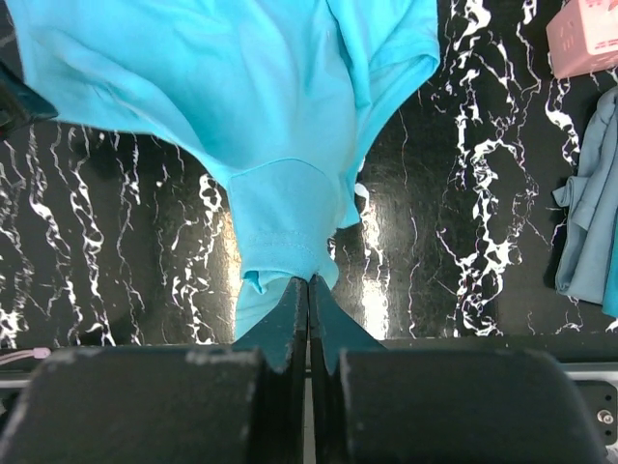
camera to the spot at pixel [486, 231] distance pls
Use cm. Around 41.1 cm.
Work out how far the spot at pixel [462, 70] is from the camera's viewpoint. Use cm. Around 39.9 cm.
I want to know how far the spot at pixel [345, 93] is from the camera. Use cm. Around 32.5 cm.
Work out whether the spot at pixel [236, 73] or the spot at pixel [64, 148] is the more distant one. The spot at pixel [64, 148].
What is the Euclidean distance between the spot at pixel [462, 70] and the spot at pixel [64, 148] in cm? Around 46.8 cm.
